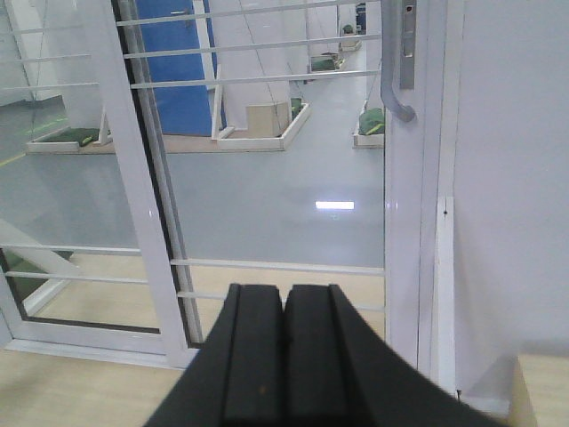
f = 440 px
Point (164, 120) — depth? (in m) Number only. 1.027
From this vantage point, how far off is point (82, 414)? (in m) Number only. 1.212
Would point (119, 384) be farther from the viewpoint than point (10, 344)? Yes or no? no
Which is nearest the camera out of point (339, 68) and point (303, 406)? point (303, 406)
distance from camera to point (236, 61)? (in m) Number only. 0.933
